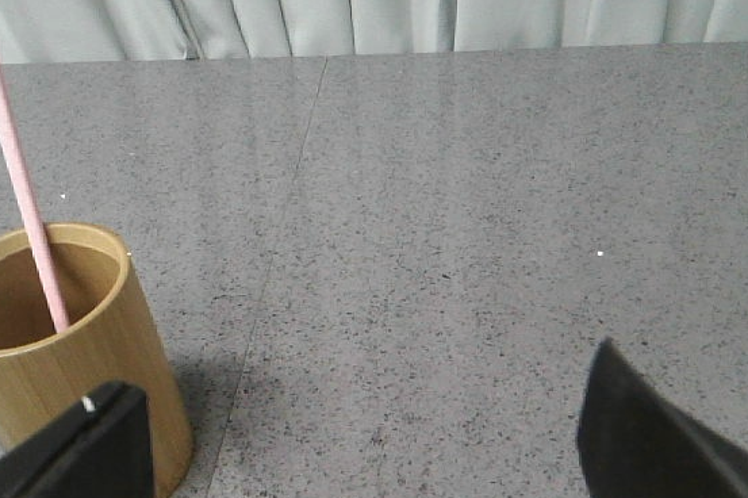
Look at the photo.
For the fingers to line up with the bamboo cylinder, the hand should shift 12.6 centimetres left.
The camera sees the bamboo cylinder at a depth of 25.3 centimetres.
